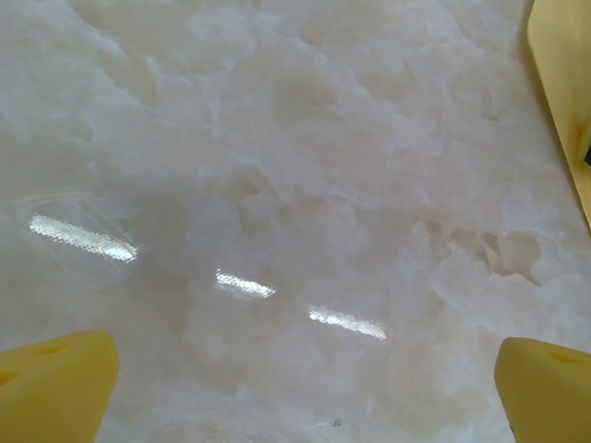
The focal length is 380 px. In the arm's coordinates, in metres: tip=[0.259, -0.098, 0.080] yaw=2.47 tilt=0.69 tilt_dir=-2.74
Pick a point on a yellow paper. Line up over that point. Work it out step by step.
Yellow paper: at (573, 29)
Where the gripper would land: (246, 317)
Error right in the picture ≈ 0.206 m
Error up in the picture ≈ 0.171 m
Picture right, in the arm's axes = (cos(yaw), sin(yaw)) = (cos(2.47), sin(2.47)) = (-0.783, 0.622)
Picture up, in the arm's axes = (-sin(yaw), cos(yaw)) = (-0.622, -0.783)
Move = error right × picture right + error up × picture up = 0.206 × (-0.783, 0.622) + 0.171 × (-0.622, -0.783) = (-0.268, -0.006) m
New position = tip + move = (0.259, -0.098) + (-0.268, -0.006) = (-0.009, -0.104) m
Length of the move = √((-0.268)² + (-0.006)²) = 0.268 m
Already lined up (within 0.02 m)? 0.268 ≥ 0.02, so no
